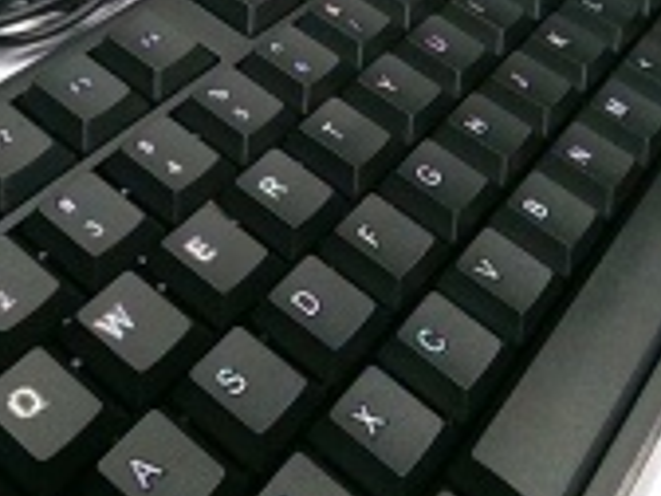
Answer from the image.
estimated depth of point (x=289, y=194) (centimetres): 15.1
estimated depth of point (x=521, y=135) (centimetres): 17.4
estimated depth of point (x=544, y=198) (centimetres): 16.6
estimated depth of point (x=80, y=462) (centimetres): 11.9
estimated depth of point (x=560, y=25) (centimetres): 19.8
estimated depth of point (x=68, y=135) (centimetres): 15.0
